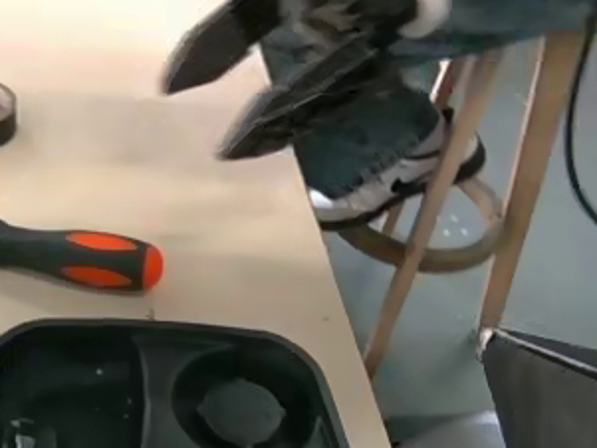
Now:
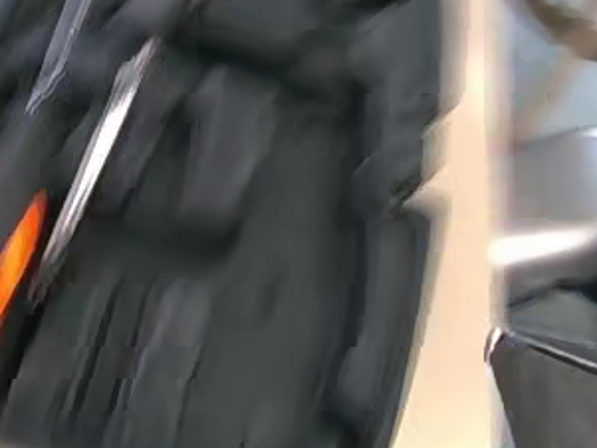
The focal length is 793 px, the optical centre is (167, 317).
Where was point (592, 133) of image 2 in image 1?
[474, 421]
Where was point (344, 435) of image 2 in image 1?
out of view
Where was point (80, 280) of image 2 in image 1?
out of view
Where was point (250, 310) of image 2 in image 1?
out of view
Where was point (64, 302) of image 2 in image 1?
out of view
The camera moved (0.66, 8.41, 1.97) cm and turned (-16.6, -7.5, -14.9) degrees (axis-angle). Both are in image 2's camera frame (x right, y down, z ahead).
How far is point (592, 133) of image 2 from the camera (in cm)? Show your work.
Same point in image 1: (474, 421)
Lens distortion: small
Without the rotation = (474, 421) rotated by (16.6, 7.5, 14.9) degrees = (586, 285)
Parallax in y = 285 - 133 = 152 px
Pixels from centre = 285 - 317 = -32 px
Depth = (focal length × move down - pixels from centre × move ahead) / parallax = (793 × 8.41 - (-32) × 1.97) / 152 = (6669.13 - (-63.04)) / 152 = 6732.17 / 152 = 44.3 cm
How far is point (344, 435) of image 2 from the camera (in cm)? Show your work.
Same point in image 1: out of view, so can't triangulate
Depth ≈ 19.7 cm
